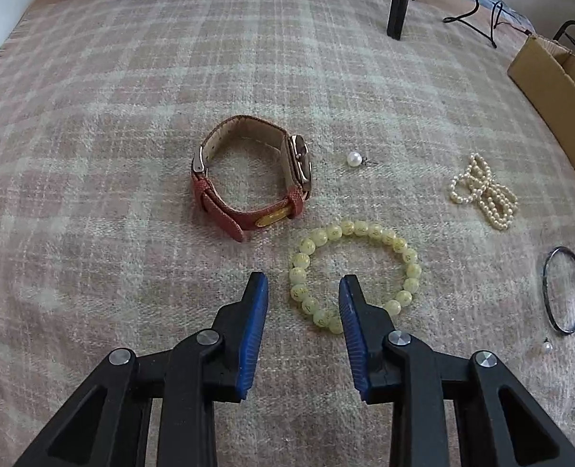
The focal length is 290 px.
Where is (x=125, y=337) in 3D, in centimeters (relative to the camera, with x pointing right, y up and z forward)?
(-7.3, -4.8, 11.2)

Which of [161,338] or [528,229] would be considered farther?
[528,229]

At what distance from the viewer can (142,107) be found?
6.08 inches

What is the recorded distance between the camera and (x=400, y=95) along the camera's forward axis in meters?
0.183

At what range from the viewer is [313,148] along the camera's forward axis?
0.158m

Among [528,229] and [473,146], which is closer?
[528,229]

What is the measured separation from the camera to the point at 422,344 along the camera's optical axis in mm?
73

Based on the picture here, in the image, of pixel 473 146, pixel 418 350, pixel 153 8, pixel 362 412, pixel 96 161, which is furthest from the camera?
pixel 153 8

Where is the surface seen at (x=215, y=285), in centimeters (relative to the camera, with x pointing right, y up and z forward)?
(-3.2, -2.3, 12.6)

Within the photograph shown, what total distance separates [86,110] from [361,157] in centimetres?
18.1

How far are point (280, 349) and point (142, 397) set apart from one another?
6.5cm

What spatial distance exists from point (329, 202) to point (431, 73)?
16.5 cm

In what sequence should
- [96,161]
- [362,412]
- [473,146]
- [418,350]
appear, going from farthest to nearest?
1. [473,146]
2. [96,161]
3. [362,412]
4. [418,350]

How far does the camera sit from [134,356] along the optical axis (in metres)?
0.071

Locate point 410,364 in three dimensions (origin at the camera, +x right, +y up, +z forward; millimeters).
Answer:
(31, -35, 66)

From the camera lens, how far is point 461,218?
0.499 ft

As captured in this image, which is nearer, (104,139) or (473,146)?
(104,139)

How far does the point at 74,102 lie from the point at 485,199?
0.290 meters

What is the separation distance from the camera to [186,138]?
15.1cm

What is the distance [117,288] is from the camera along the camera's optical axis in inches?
4.66

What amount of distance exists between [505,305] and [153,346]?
0.188 metres

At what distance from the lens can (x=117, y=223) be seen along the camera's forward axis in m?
0.129

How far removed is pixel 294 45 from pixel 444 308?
20.6 centimetres
